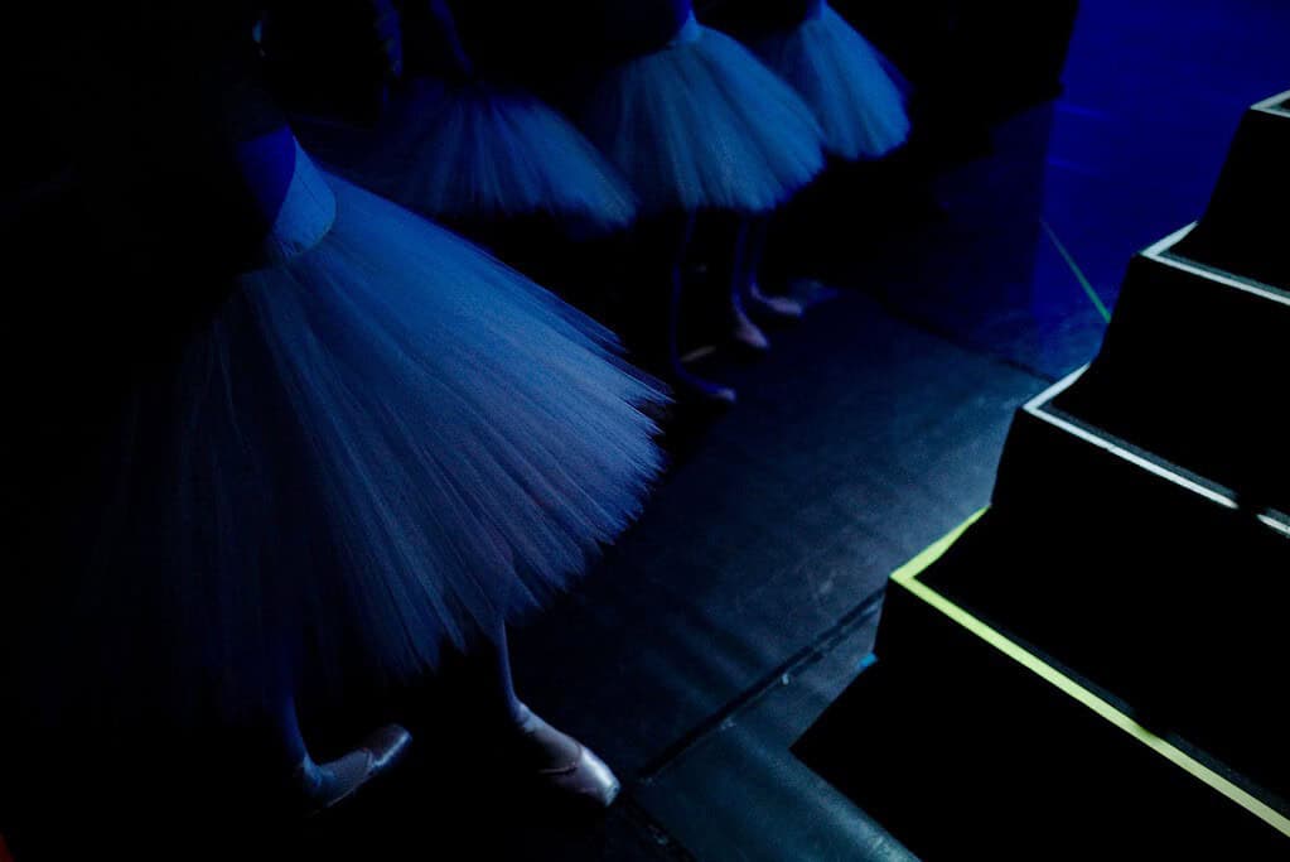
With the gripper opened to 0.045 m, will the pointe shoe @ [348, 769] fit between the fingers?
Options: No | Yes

No

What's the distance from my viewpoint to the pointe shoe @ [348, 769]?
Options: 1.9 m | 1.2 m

1.9 m

